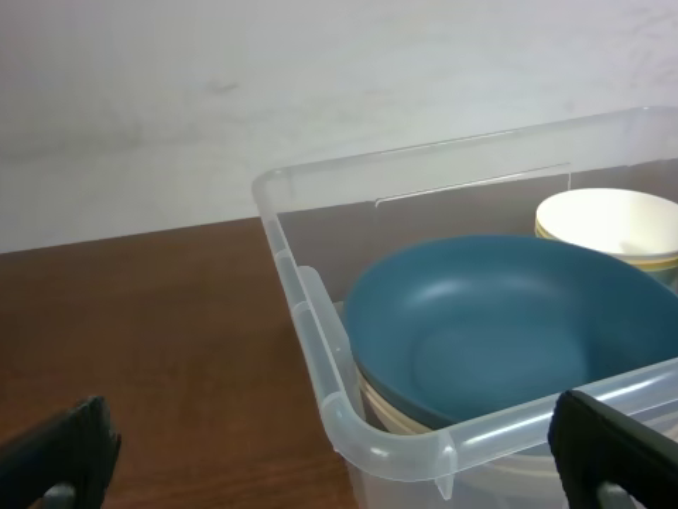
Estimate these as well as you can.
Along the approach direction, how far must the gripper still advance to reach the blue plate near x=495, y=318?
217 millimetres ahead.
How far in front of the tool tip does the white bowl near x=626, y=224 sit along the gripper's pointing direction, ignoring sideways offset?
Looks like 306 millimetres.
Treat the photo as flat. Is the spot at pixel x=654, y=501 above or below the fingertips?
In the photo, the spot at pixel x=654, y=501 is below the fingertips.
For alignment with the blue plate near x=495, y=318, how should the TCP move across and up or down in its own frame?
Move 118 millimetres right and 121 millimetres down.
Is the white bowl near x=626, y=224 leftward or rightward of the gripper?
Easy: right.
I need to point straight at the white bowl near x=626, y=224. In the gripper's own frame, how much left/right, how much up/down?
Move the gripper 256 millimetres right and 81 millimetres down.
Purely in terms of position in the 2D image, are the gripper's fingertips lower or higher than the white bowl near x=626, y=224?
The gripper's fingertips are lower in the 2D image.
